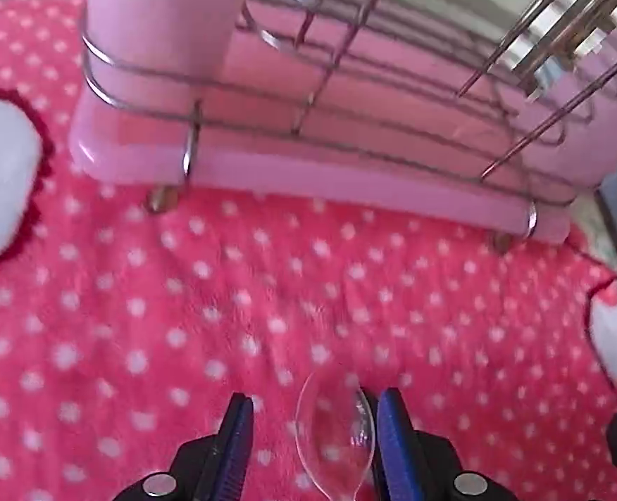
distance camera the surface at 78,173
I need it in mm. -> about 167 mm
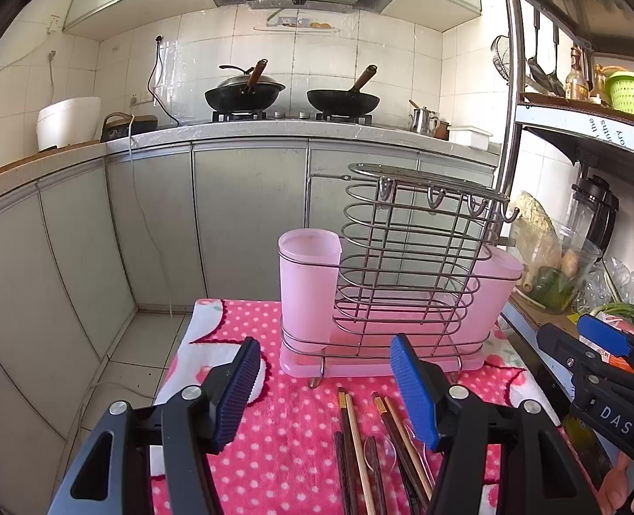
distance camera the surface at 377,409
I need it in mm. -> about 261 mm
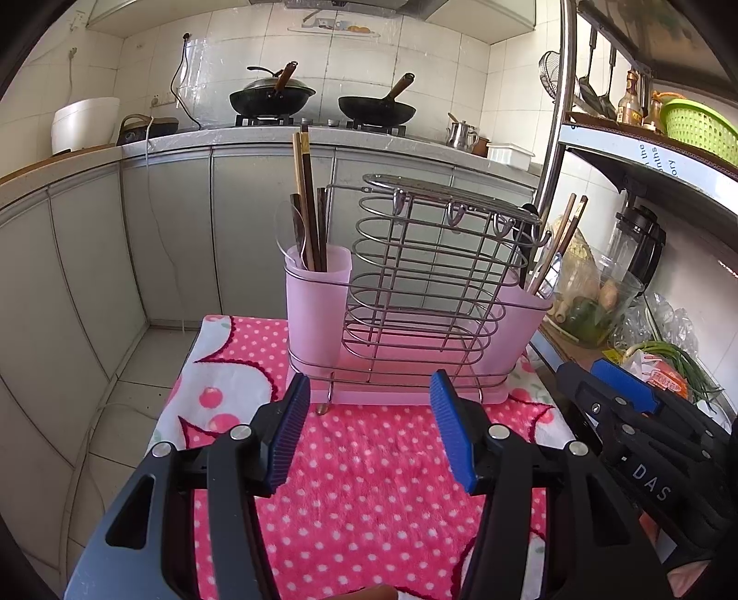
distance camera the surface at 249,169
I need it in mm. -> about 732 mm
